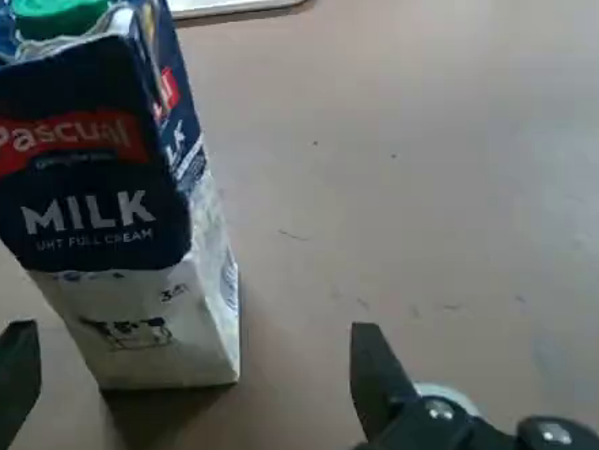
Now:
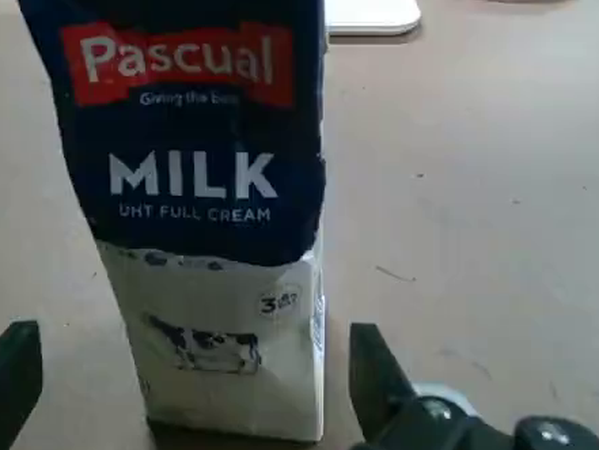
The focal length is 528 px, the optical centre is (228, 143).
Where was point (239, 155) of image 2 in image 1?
[120, 194]
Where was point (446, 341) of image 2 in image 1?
[335, 285]
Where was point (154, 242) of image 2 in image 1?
[68, 265]
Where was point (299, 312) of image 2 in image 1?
[192, 295]
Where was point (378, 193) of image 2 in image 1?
[279, 164]
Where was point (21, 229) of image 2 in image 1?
out of view
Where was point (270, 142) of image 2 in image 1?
[138, 185]
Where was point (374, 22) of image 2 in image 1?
out of view
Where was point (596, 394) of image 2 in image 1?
[446, 307]
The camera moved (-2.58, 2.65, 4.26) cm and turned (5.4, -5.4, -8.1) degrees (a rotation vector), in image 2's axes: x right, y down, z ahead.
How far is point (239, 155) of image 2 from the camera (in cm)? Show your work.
Match in image 1: (120, 194)
Lens distortion: small
Without the rotation = (120, 194) rotated by (-5.4, 5.4, 8.1) degrees = (160, 231)
Parallax in x = 160 - 239 = -79 px
Pixels from centre = 160 - 228 = -68 px
Depth = (focal length × move right - pixels from centre × move ahead) / parallax = (528 × (-2.58) - (-68) × 4.26) / (-79) = (-1362.24 - (-289.68)) / (-79) = -1072.56 / (-79) = 13.6 cm
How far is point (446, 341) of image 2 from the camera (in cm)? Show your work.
Match in image 1: (335, 285)
Lens distortion: small
Without the rotation = (335, 285) rotated by (-5.4, 5.4, 8.1) degrees = (366, 362)
Parallax in x = 366 - 446 = -80 px
Pixels from centre = 366 - 228 = 138 px
Depth = (focal length × move right - pixels from centre × move ahead) / parallax = (528 × (-2.58) - 138 × 4.26) / (-80) = (-1362.24 - 587.88) / (-80) = -1950.12 / (-80) = 24.4 cm
